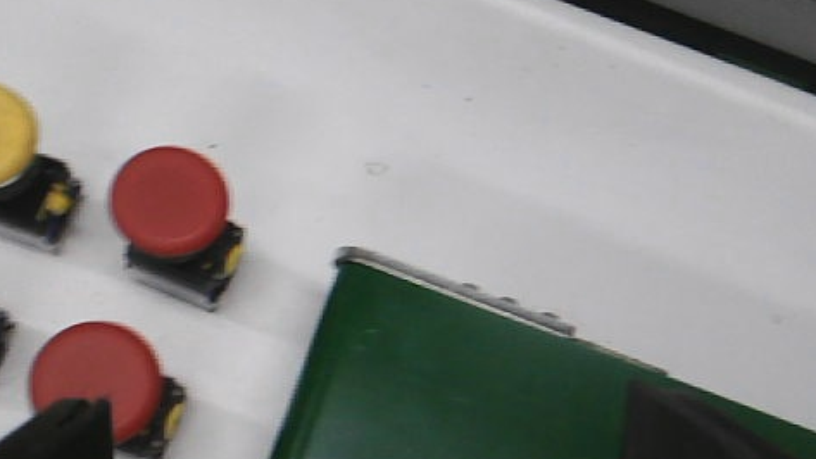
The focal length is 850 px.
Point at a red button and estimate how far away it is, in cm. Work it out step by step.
Position in the image: (168, 201)
Opposite edges: (111, 202), (226, 202)
Span in the image = 226 - 111 = 115 px
Actual span ≈ 3.6 cm
Distance from the camera = focal length · actual span / span in the image = 850 · 3.6 / 115 = 26.6 cm
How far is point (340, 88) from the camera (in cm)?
37.6
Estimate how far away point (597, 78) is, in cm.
39.4
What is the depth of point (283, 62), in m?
0.377
